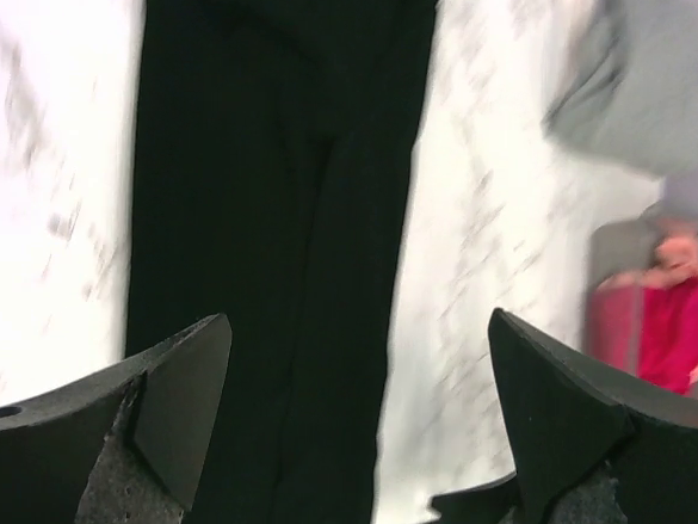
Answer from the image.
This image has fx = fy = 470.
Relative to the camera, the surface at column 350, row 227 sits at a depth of 0.436 meters.
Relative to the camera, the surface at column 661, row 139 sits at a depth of 0.592 meters.
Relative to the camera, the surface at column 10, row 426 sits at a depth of 0.064 meters.
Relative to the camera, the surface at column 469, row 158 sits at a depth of 0.519 meters.
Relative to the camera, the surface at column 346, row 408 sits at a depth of 0.443 meters.
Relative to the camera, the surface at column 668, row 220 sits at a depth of 0.721 meters.
